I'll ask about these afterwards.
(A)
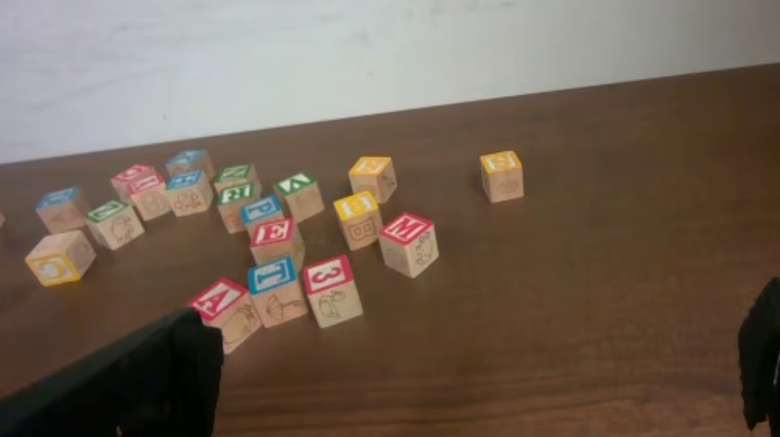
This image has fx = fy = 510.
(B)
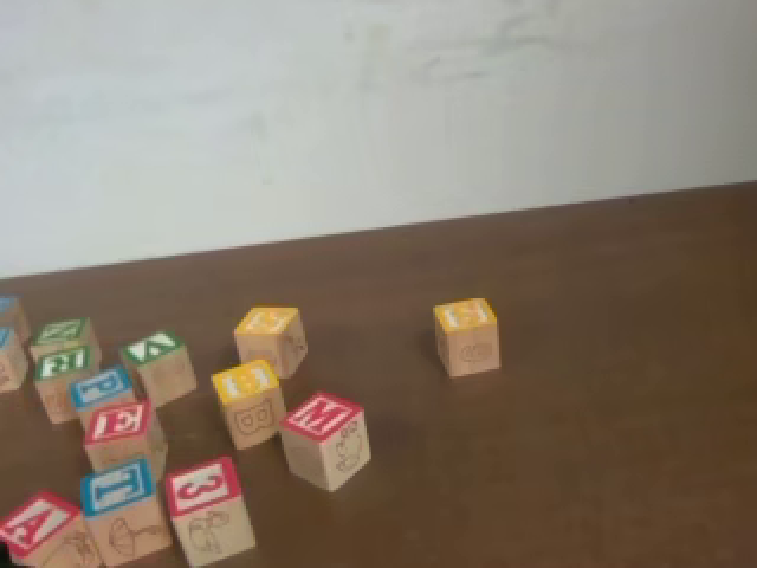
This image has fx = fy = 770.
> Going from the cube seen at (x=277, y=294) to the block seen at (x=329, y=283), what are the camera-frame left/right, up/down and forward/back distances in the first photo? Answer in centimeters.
right: 3.4cm / up: 0.8cm / back: 0.2cm
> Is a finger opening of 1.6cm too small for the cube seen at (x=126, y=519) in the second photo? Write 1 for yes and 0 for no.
1
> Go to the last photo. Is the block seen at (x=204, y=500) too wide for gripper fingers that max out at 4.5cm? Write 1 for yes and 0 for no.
0
